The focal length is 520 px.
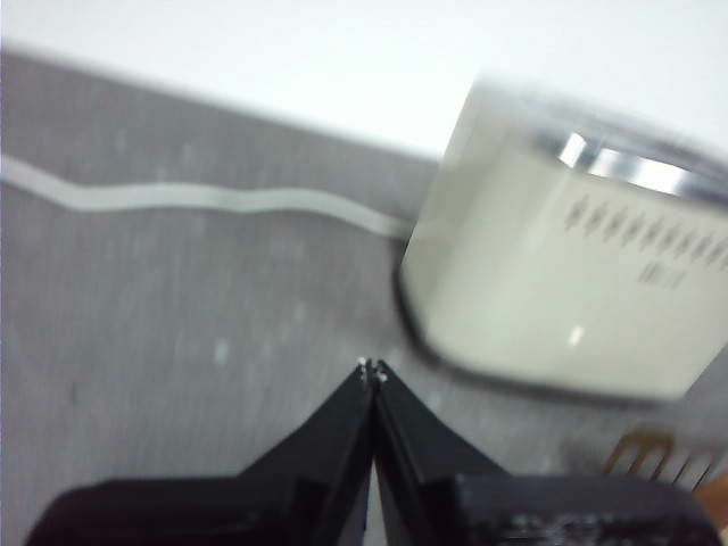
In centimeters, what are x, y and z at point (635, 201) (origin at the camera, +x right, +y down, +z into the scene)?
(15.3, -4.2, 30.2)

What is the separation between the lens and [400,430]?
9.4 centimetres

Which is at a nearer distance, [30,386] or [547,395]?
[30,386]

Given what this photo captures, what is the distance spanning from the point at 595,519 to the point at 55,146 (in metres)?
0.55

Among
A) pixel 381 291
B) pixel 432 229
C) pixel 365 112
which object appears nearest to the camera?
pixel 432 229

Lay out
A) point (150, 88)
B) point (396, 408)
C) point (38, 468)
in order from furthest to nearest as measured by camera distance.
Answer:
1. point (150, 88)
2. point (38, 468)
3. point (396, 408)

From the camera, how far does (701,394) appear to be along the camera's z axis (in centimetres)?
47.4

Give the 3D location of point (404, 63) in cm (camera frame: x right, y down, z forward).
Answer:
(4.4, -29.5, 72.6)

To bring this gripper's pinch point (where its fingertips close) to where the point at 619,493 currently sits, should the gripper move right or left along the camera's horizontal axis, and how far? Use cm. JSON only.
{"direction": "right", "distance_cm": 2.6}

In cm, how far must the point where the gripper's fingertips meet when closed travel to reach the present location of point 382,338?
26.0

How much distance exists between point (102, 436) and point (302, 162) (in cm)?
43.7

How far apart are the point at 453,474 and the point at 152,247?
37.0 centimetres

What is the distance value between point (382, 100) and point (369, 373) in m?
0.69

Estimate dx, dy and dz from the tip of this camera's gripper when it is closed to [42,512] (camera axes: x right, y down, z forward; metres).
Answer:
(-0.141, 0.075, 0.088)

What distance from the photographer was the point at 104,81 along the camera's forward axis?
2.123 feet

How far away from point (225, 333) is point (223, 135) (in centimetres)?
35.6

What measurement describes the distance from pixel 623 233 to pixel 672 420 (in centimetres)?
20.6

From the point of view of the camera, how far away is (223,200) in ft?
1.62

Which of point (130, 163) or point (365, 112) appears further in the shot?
point (365, 112)

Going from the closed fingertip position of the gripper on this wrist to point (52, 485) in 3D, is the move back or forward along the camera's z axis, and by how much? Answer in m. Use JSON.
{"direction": "forward", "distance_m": 0.099}

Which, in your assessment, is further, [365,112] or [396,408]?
[365,112]

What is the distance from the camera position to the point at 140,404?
28.0 cm

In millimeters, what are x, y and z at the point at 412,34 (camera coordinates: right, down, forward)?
(54, -325, 706)

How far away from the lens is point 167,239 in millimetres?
412

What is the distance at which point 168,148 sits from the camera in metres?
0.55

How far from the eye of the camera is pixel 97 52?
2.124 ft

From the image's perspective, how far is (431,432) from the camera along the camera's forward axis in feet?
0.30
